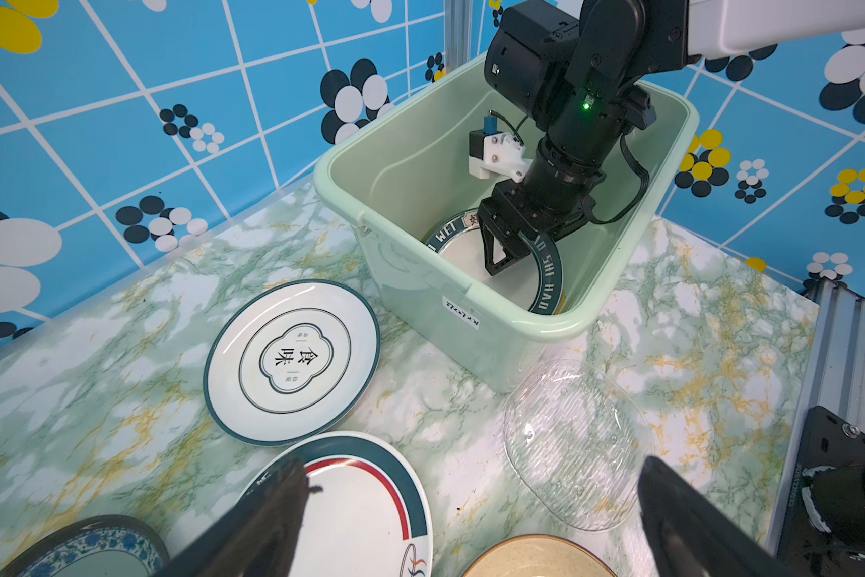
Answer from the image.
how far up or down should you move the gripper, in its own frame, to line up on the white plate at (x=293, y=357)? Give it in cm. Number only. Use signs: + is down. 16.0
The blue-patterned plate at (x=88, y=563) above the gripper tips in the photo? no
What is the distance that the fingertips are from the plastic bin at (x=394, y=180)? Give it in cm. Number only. 32.1
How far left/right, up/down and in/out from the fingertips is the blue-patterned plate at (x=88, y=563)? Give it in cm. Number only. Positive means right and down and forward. (-31.1, 23.1, 9.5)
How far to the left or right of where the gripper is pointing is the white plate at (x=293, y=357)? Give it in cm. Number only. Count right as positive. -19.9
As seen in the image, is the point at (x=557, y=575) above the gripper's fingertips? no
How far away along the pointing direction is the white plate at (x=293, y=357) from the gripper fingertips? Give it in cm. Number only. 25.0
